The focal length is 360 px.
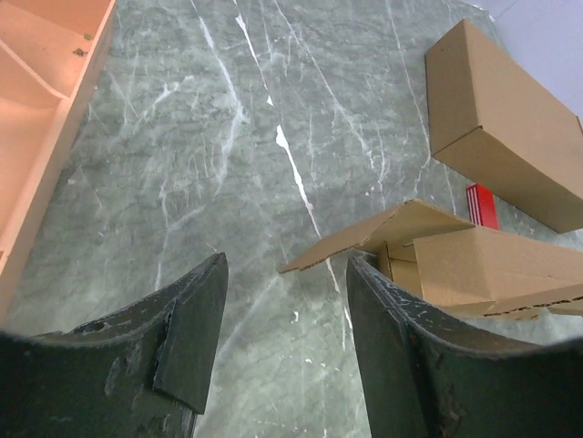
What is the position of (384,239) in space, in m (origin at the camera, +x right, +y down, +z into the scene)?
(0.070, 0.013, 0.266)

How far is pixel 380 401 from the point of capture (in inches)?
3.93

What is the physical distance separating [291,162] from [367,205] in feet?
0.263

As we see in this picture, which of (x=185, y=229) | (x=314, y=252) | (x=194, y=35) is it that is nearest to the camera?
(x=185, y=229)

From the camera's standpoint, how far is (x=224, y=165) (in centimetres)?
25.6

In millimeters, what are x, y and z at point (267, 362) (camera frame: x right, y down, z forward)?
(-14, 87, 219)

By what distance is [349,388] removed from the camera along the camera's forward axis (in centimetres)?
24.1

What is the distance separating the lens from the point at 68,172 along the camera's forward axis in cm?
20.1

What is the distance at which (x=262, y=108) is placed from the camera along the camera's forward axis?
0.969 feet

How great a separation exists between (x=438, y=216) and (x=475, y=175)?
0.784 feet

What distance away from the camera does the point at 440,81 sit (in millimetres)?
432

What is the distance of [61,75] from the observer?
0.216 metres

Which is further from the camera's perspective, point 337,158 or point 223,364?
point 337,158

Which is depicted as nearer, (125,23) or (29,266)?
(29,266)

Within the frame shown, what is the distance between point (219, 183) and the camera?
0.249 m

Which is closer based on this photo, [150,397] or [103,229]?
[150,397]

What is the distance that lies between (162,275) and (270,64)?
21.3 cm

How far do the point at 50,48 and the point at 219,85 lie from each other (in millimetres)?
111

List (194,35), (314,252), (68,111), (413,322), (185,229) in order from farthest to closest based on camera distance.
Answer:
(194,35)
(314,252)
(185,229)
(68,111)
(413,322)

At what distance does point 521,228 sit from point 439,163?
0.151 m

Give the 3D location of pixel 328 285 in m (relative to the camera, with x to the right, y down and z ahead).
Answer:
(0.028, 0.047, 0.264)

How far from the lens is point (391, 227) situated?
0.239 meters

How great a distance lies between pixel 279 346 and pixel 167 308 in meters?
0.152
